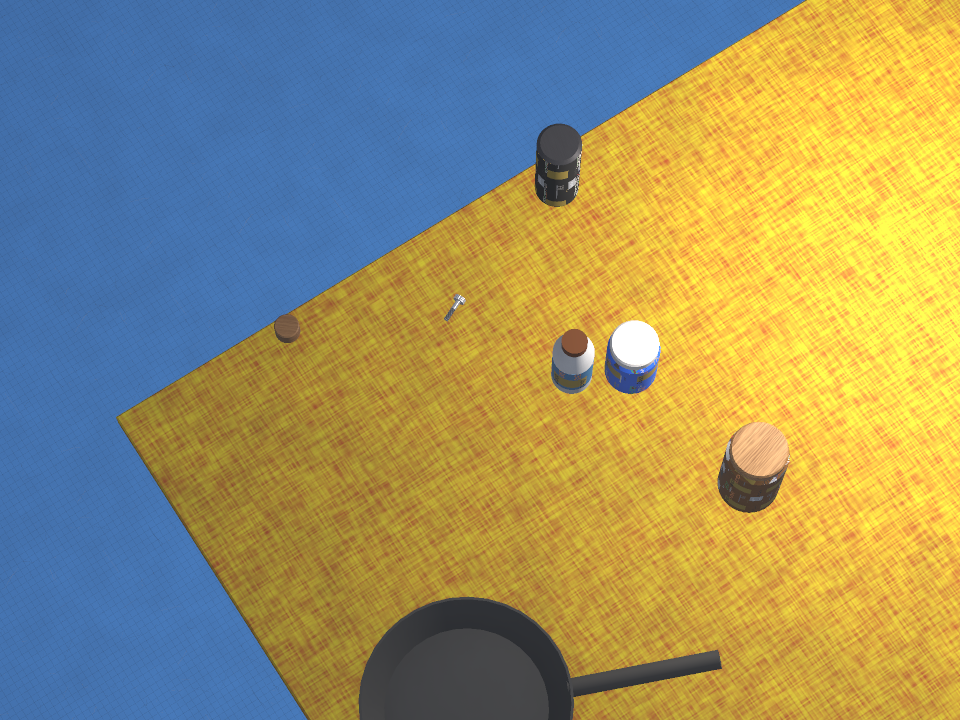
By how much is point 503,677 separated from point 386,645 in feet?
0.455

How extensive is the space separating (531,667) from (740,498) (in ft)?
1.002

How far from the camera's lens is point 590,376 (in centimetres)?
300.9

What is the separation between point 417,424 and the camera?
3.018 m

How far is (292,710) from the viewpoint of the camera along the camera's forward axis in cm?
378.3

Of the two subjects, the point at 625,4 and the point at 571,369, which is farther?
the point at 625,4

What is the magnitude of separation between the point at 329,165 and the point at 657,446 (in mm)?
1220

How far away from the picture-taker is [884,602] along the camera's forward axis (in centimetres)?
294.7

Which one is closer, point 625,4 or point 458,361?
point 458,361

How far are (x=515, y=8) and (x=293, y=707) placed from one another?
1188 millimetres

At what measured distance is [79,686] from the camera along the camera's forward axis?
3.796 meters

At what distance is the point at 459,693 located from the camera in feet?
9.545

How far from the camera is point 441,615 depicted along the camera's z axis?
9.564ft

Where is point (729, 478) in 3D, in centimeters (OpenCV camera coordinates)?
(28.1, 13.4, 290.1)

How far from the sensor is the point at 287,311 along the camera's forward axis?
13.084 ft

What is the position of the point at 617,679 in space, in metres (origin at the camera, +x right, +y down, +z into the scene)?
(0.153, 0.355, 2.864)

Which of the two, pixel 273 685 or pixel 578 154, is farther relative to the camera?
pixel 273 685
